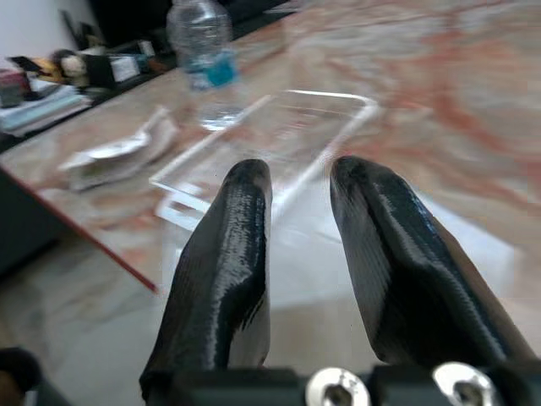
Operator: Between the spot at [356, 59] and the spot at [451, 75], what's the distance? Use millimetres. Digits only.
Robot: 128
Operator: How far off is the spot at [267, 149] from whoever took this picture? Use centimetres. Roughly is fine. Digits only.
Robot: 30
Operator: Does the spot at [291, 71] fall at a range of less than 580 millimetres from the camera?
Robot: Yes
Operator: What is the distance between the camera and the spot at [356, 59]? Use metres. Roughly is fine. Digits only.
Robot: 0.44
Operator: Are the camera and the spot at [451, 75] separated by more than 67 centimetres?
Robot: No
